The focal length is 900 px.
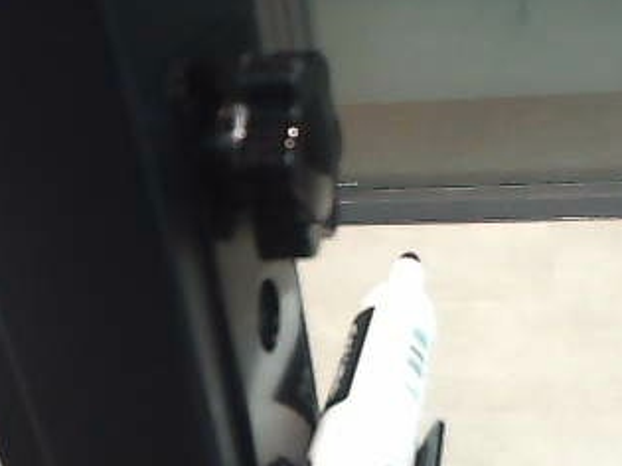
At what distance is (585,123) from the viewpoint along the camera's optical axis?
1.769 meters

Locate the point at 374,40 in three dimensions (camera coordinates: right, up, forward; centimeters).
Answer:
(12.4, 37.9, 175.4)

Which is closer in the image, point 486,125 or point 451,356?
point 451,356

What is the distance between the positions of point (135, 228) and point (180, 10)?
0.82 inches

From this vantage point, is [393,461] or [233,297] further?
[393,461]

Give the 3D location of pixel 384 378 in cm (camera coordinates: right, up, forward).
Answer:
(1.1, -2.2, 13.4)

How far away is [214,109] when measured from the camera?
92 millimetres

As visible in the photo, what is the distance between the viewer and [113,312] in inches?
3.60

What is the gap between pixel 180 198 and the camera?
3.40 inches

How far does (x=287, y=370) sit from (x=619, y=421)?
4.331 ft

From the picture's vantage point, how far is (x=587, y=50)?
1695 millimetres

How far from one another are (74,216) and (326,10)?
5.610ft

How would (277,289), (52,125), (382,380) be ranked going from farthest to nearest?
(382,380), (277,289), (52,125)

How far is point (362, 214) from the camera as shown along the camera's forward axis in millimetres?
1896

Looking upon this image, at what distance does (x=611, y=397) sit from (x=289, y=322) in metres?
1.359

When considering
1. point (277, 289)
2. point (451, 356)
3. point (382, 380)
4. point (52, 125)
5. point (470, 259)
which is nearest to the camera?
point (52, 125)

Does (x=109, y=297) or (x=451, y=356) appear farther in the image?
(x=451, y=356)

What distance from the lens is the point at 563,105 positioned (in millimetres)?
1757

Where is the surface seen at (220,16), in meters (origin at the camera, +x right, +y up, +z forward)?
(-0.009, 0.022, 0.094)

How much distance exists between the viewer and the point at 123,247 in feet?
0.286

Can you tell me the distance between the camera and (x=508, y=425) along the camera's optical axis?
135.1 centimetres

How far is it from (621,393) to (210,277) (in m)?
1.396
